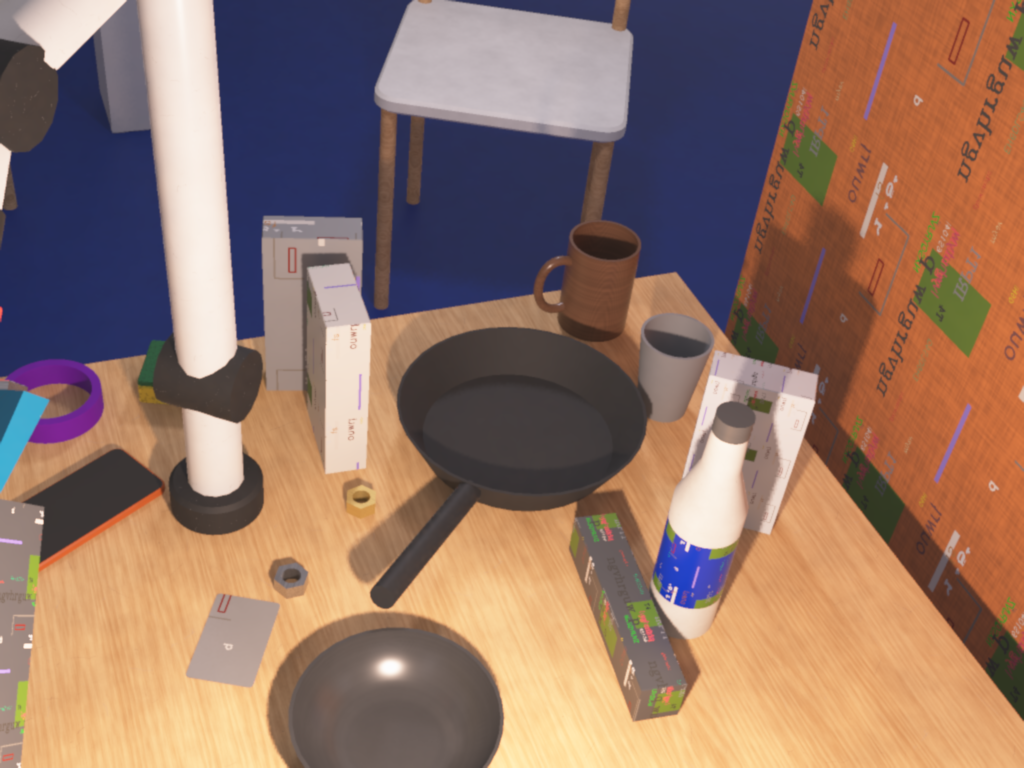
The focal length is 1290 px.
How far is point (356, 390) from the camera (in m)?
1.139
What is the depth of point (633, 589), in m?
1.073
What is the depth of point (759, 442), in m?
1.129
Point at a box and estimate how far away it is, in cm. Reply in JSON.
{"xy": [626, 618], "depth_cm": 104.9}
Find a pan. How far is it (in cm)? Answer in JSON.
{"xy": [511, 429], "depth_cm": 126.2}
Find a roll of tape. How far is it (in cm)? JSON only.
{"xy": [68, 376], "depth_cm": 124.6}
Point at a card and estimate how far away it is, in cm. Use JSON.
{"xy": [233, 640], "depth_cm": 104.4}
